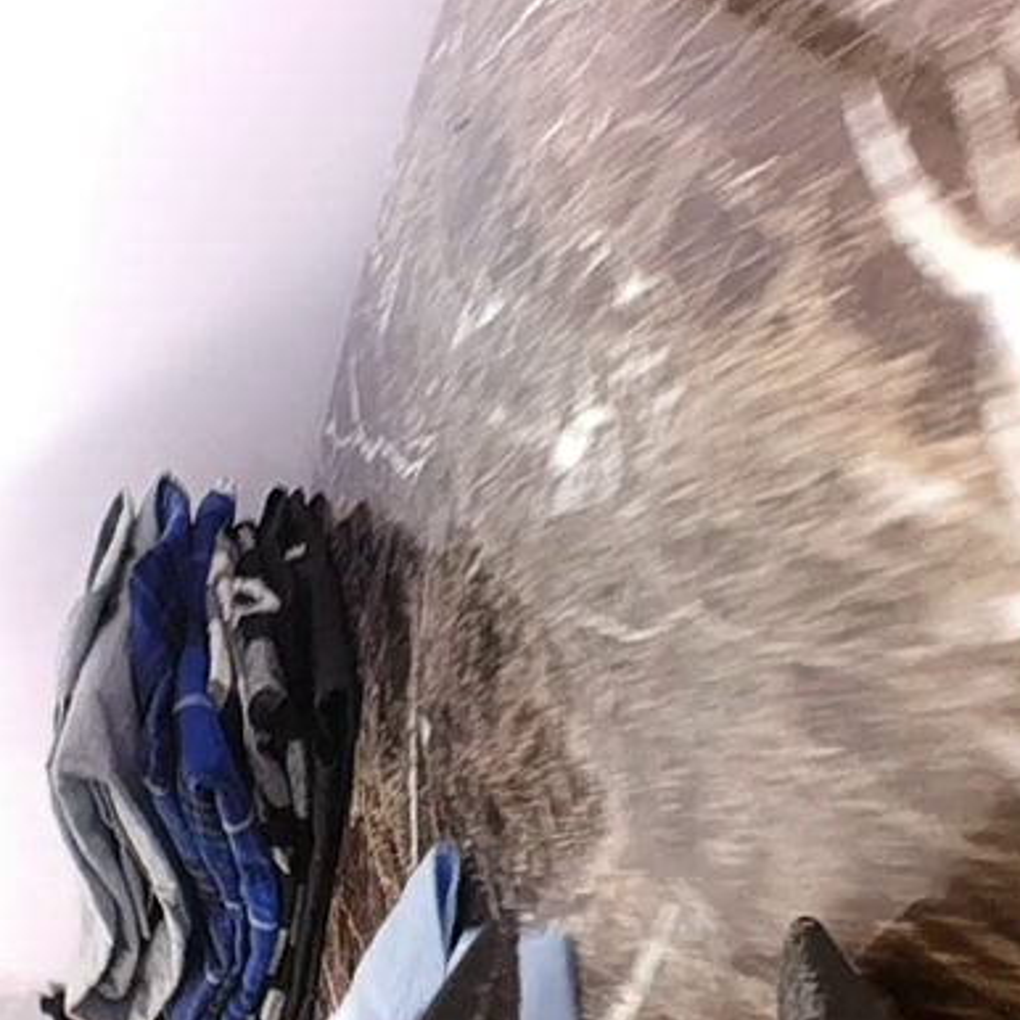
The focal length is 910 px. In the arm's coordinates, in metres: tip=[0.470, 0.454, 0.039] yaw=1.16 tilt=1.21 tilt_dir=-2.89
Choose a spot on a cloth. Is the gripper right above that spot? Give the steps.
Cloth: pixel (128, 971)
Where the gripper would land: (795, 942)
Gap right in the image ≈ -0.365 m
Gap up in the image ≈ -0.065 m
Image right, in the arm's axes = (cos(yaw), sin(yaw)) = (cos(1.16), sin(1.16)) = (0.399, 0.917)
Image up, in the arm's axes = (-sin(yaw), cos(yaw)) = (-0.917, 0.399)
Move = gap right · image right + gap up · image up = -0.365 · (0.399, 0.917) + (-0.065) · (-0.917, 0.399) = (-0.086, -0.361) m
Goal = tip + move = (0.470, 0.454) + (-0.086, -0.361) = (0.384, 0.093) m
Distance to move = √((-0.086)² + (-0.361)²) = 0.371 m
Lined up (within 0.02 m)? 0.371 ≥ 0.02, so no
